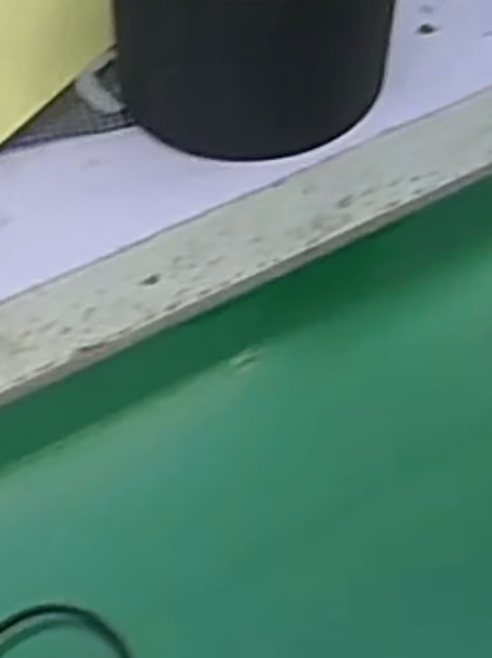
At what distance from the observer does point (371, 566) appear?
54.9cm

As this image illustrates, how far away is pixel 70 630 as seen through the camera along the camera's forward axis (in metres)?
0.395

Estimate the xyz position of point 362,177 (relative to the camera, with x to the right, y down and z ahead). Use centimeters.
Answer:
(6.0, -7.8, 56.1)

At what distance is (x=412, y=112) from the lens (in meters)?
0.599

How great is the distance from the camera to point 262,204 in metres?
0.551

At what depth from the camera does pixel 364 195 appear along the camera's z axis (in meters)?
0.552

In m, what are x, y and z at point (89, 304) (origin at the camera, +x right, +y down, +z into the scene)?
(-0.074, -0.011, 0.506)

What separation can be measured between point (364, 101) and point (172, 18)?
122mm

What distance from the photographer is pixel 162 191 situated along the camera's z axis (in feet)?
1.834

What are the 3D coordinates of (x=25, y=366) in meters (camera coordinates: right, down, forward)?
(-0.099, 0.017, 0.482)

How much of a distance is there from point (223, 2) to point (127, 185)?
0.349 feet

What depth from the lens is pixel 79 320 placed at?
1.640 feet

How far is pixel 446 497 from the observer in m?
0.541

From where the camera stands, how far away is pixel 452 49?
63.9 cm

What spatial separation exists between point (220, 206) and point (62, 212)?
0.080 meters

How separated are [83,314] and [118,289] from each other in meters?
0.021

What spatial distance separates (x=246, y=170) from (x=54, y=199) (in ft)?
0.332
